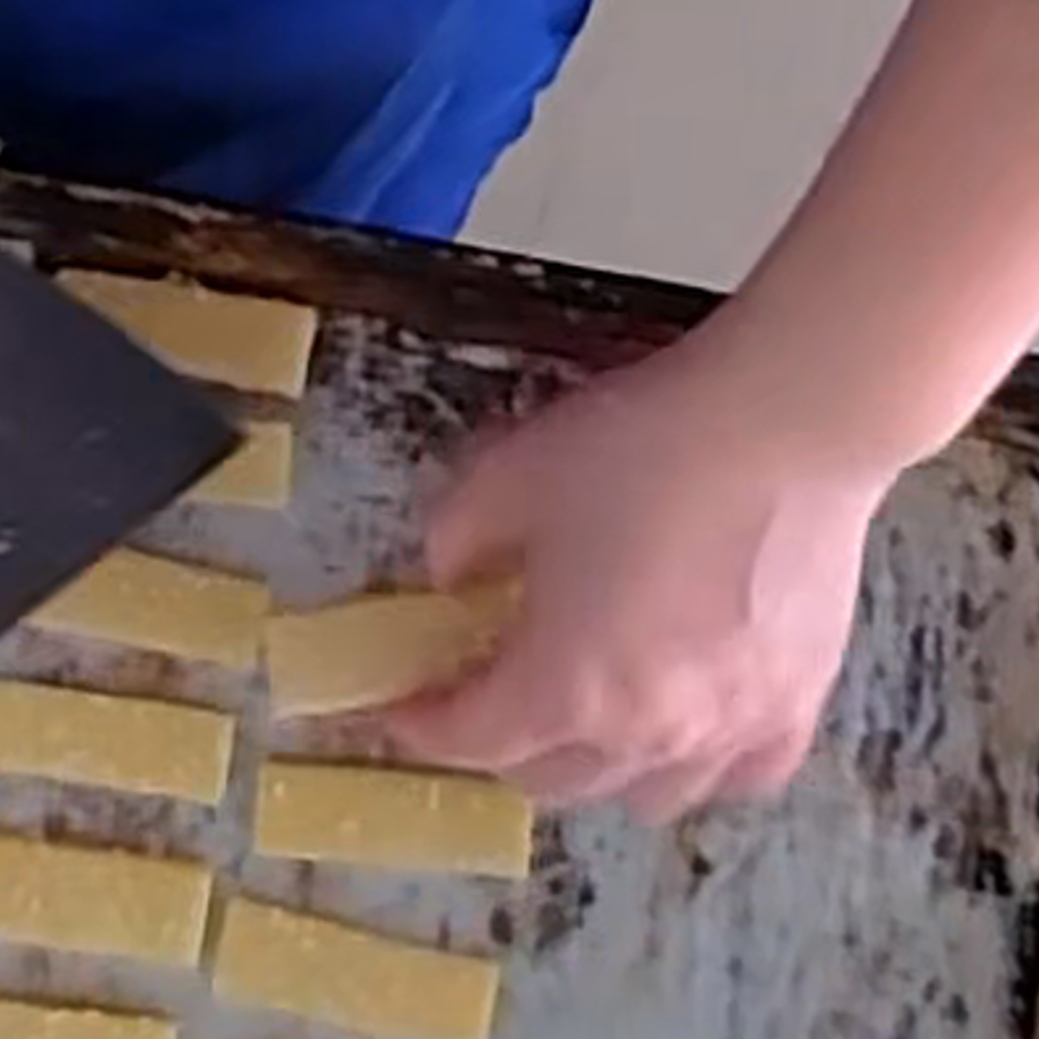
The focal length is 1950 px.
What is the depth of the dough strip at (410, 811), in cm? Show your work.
Edge pixels: (256, 804), (531, 836)
True size: about 7.3 cm
Apparent size = sqrt((531 - 256)^2 + (836 - 804)^2) = 277 px
Depth = focal length * true size / apparent size = 1950 * 7.3 / 277 = 51.4 cm
